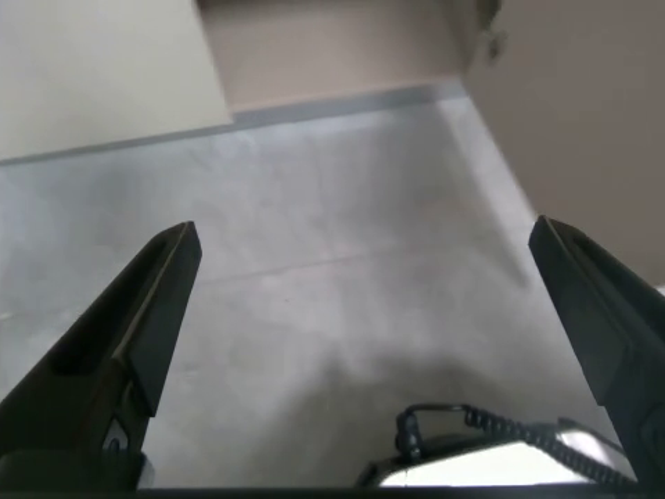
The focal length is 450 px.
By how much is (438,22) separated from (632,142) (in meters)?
0.389

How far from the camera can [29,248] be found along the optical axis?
73.8 cm

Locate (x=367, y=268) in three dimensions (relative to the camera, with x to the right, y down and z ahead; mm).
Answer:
(57, 32, 747)

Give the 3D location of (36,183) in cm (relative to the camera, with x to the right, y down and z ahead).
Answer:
(-50.2, -11.1, 76.5)

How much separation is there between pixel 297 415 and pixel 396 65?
0.548 meters

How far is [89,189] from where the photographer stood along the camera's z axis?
771 millimetres

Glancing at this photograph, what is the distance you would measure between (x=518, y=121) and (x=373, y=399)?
1.487 feet

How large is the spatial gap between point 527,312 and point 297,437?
0.418 m

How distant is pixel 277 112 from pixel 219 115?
0.090 meters

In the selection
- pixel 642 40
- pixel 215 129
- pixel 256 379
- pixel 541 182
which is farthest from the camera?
pixel 215 129

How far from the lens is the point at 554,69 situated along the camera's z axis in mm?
521

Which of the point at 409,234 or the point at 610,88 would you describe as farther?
the point at 409,234

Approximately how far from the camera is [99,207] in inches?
30.09

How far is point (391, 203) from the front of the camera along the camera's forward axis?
2.560ft

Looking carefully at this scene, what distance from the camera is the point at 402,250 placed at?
75.7 centimetres

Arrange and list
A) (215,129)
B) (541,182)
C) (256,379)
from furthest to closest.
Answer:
(215,129) > (256,379) > (541,182)

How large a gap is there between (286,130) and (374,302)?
1.114 feet

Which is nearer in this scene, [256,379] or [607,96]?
[607,96]

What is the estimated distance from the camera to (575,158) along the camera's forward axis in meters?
0.531

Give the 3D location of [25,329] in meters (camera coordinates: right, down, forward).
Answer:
(-0.485, 0.126, 0.710)

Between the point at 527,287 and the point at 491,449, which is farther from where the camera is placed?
the point at 527,287

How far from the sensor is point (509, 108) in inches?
24.62

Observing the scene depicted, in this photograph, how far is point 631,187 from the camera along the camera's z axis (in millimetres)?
467
